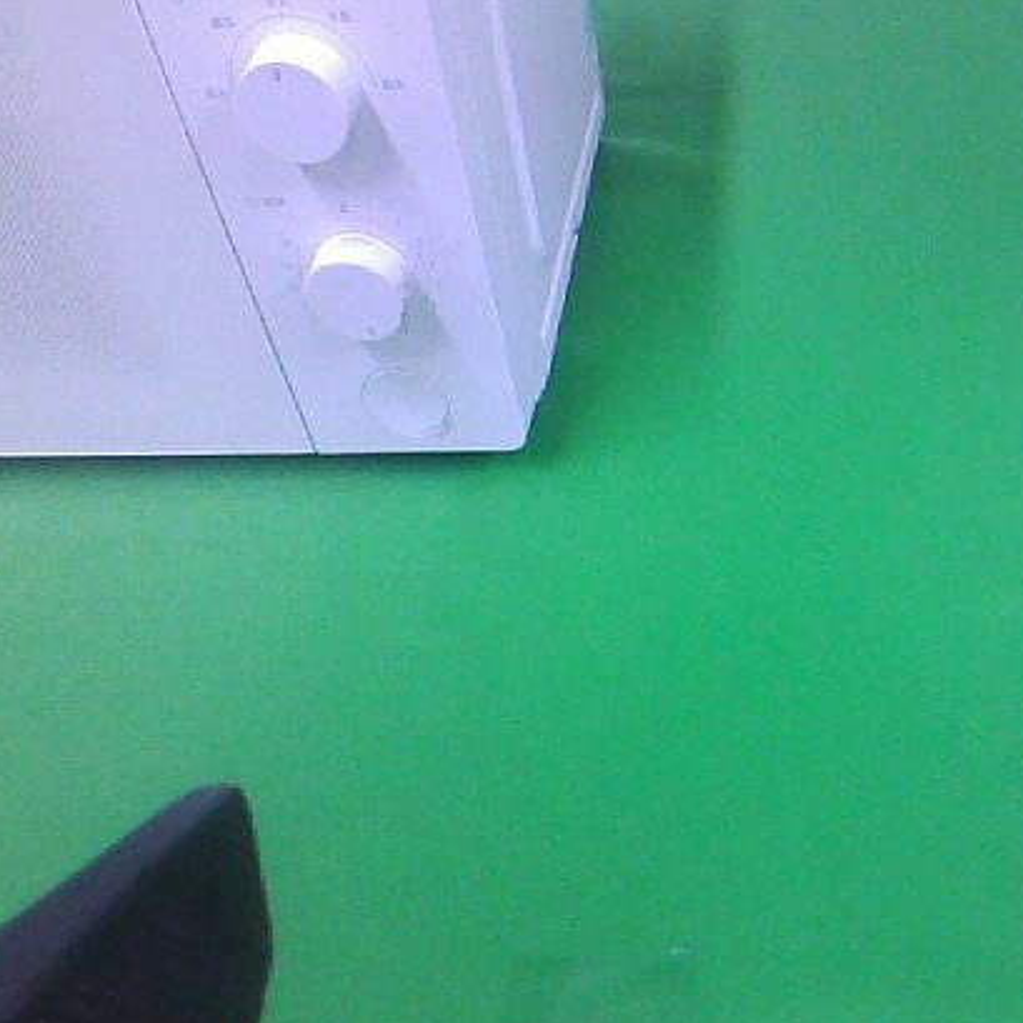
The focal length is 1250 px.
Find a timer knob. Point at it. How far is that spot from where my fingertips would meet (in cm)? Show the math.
Where the fingertips would meet: pixel (665, 856), depth ≈ 12.0 cm
Timer knob: pixel (296, 93), depth ≈ 39.4 cm
Ahead = object depth - fingertip depth = 39.4 - 12.0 = 27.4 cm
Right of the fingertips ≈ -11.5 cm
Down from the fingertips ≈ -16.8 cm
Straight-line distance = √(ahead² + right² + down²) = √(27.4² + (-11.5)² + (-16.8)²) = 34.1 cm
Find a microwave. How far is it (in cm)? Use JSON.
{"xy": [218, 213], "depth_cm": 44.9}
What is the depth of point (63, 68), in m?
0.41
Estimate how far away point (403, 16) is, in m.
0.39
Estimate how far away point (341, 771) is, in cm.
44.8
